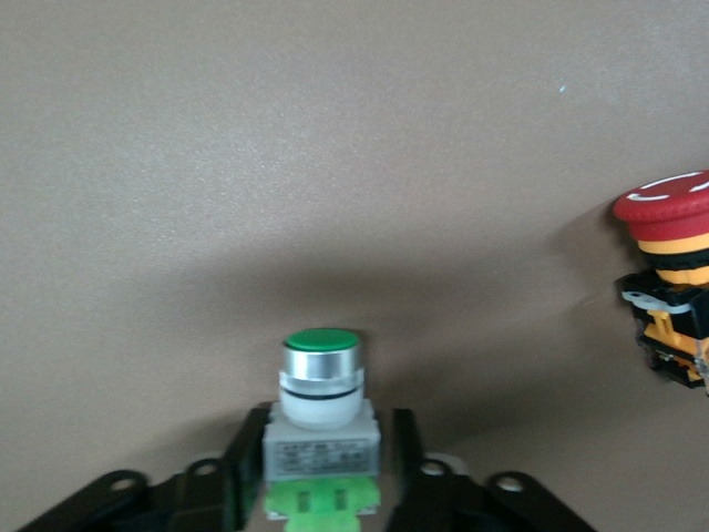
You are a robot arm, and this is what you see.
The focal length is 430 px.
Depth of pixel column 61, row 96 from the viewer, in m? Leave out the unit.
0.145
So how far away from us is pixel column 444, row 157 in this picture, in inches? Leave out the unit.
6.3
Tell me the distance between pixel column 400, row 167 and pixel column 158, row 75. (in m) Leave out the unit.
0.090
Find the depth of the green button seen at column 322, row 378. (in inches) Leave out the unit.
5.6
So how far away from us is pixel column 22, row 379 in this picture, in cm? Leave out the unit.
15.3
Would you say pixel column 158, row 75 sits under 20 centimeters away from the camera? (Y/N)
Y
